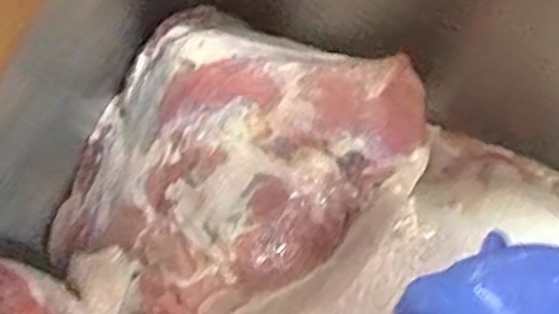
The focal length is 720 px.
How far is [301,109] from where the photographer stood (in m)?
0.483

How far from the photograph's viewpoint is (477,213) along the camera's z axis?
0.577 m

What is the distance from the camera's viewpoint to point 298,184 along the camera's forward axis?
0.470 m

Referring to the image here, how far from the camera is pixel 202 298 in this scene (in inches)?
17.80

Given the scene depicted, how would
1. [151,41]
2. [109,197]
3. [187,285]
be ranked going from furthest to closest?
[151,41] > [109,197] > [187,285]

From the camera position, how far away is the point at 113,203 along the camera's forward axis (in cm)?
56.0

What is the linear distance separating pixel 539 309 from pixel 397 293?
22.8 centimetres

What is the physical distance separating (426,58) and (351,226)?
0.800 feet

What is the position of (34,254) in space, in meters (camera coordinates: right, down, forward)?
(-0.223, 0.089, 0.650)

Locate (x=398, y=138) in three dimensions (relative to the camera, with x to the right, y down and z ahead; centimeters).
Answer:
(8.2, -1.3, 49.4)

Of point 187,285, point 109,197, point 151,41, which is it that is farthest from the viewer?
point 151,41

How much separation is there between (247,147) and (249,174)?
0.019 m

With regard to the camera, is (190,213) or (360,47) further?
(360,47)

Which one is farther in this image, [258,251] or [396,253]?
[396,253]

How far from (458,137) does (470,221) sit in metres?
0.097

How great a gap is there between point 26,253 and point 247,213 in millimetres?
282

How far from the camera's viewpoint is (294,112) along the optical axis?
482 mm

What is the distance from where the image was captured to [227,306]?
0.457 m

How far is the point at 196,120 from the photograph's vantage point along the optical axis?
20.11 inches

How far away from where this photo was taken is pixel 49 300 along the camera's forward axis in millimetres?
480

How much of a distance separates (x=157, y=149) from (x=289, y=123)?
0.370 ft

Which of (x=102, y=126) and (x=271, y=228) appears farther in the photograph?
(x=102, y=126)

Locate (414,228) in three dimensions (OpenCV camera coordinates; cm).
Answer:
(10.9, 5.8, 58.0)
